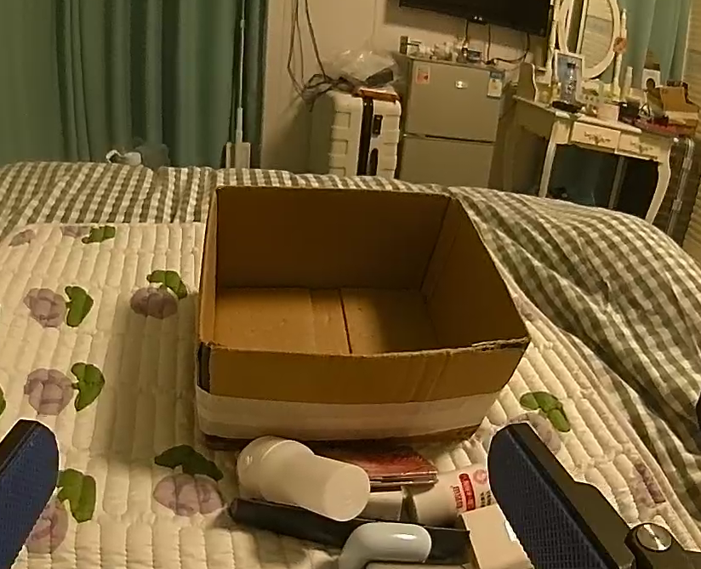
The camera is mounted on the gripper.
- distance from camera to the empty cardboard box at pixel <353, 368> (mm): 303
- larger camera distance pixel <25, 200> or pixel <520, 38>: pixel <520, 38>
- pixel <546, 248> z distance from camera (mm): 579
